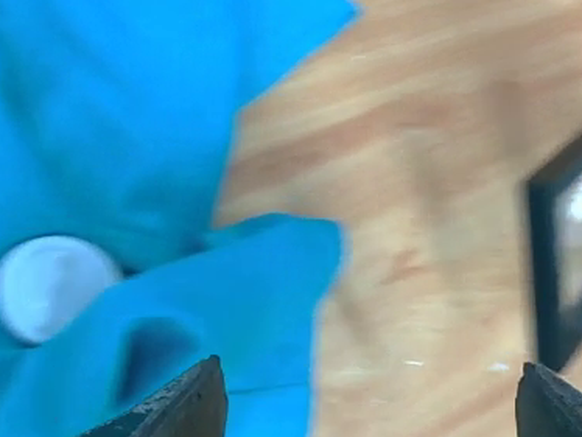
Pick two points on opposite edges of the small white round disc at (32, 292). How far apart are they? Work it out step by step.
True size ≈ 3.9 cm
Endpoints: (0, 320), (91, 243)
Size in the image = √((91 - 0)² + (320 - 243)²) = 119 px
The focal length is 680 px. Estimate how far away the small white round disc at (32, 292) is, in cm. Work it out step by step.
Depth = focal length · true size / size in the image = 680 · 3.9 / 119 = 22.3 cm
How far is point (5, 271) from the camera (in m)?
0.221
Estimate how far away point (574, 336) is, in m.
0.225
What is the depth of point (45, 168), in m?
0.232
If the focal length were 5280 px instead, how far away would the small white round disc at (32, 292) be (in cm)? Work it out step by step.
Depth = focal length · true size / size in the image = 5280 · 3.9 / 119 = 173.0 cm
